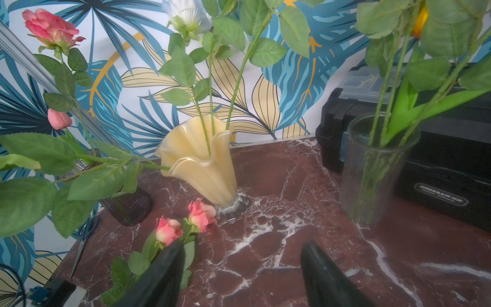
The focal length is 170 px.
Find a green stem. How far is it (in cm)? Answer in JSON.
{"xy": [440, 94], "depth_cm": 19.5}
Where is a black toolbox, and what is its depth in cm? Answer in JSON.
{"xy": [445, 174], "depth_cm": 26.1}
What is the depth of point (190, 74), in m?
0.311
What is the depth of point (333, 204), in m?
0.385
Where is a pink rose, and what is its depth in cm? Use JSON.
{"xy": [169, 231], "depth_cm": 40.9}
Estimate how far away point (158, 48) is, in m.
0.474
